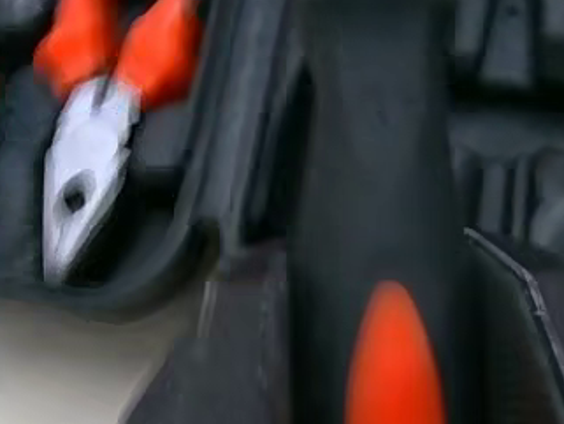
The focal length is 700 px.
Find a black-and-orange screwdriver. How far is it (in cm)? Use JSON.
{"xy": [378, 400], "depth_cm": 7.3}
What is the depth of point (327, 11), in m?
0.086
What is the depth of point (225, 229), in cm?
16.6
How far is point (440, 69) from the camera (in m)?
0.086
